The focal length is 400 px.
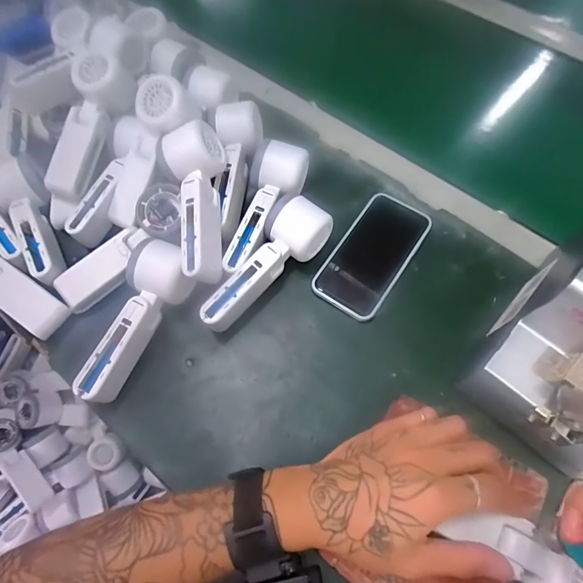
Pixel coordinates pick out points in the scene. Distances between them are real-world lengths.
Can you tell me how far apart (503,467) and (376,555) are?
13.2 centimetres

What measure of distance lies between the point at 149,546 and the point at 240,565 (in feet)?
0.212

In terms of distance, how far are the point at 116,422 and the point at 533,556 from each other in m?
0.358

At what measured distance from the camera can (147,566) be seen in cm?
27.2

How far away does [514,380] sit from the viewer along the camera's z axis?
12.22 inches

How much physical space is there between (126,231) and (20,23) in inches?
15.48

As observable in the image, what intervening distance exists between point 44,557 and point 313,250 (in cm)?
33.4

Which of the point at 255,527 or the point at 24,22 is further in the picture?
the point at 24,22

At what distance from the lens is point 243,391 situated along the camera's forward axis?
392 millimetres

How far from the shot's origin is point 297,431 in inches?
14.60

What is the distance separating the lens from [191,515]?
287mm

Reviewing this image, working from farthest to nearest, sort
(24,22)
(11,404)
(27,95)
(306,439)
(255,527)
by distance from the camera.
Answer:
(11,404), (24,22), (27,95), (306,439), (255,527)

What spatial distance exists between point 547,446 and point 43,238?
503 mm

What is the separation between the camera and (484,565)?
0.264 m

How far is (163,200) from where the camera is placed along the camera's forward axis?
1.344ft

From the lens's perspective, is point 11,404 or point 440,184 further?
point 11,404

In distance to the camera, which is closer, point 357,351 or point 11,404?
point 357,351

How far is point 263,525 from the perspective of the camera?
10.78 inches

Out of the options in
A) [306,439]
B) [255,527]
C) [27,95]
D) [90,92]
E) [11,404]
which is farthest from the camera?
[11,404]

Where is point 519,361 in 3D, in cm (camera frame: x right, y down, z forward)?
(17.9, 5.5, 31.4)

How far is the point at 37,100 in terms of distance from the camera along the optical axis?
0.483 meters

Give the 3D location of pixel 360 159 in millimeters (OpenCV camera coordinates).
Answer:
(83, -159, 480)

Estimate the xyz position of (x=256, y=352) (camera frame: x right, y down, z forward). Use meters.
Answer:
(-0.035, 0.062, 0.404)
